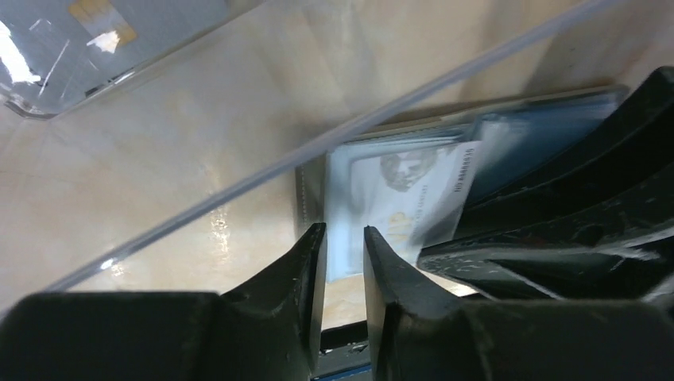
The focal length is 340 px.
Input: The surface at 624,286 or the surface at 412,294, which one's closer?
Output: The surface at 412,294.
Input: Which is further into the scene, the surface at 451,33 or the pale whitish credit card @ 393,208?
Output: The pale whitish credit card @ 393,208.
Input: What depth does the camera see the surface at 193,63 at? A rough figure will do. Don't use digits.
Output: Ten centimetres.
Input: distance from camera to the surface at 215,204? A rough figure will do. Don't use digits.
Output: Thirteen centimetres.
